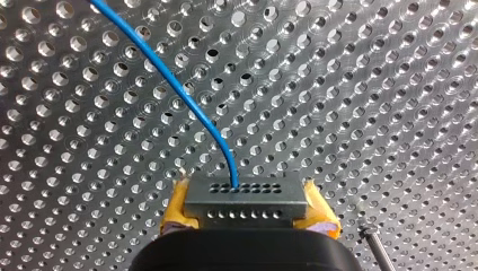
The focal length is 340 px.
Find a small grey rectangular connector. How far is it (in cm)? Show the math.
Pixel: (264, 204)
Opposite edges: (185, 202), (305, 199)
Size in pixels = √((305 − 185)² + (202 − 199)²) = 120 px
Real size ≈ 4.3 cm
Distance = focal length × real size ÷ size in pixels = 340 × 4.3 ÷ 120 = 12.2 cm
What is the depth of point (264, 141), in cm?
26.3
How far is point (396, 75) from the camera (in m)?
0.241
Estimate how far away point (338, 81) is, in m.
0.240
